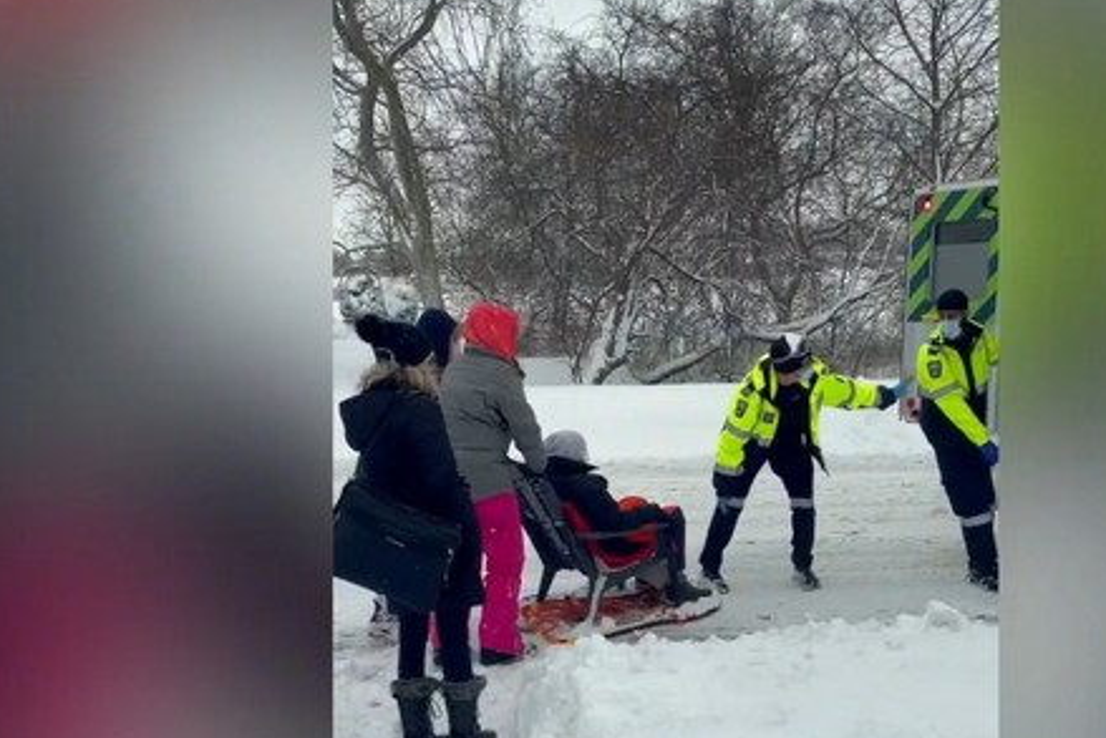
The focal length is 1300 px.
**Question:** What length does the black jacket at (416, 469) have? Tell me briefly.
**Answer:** Estimated 3.0 feet.

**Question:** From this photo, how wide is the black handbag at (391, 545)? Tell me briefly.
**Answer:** Looks like 1.6 feet.

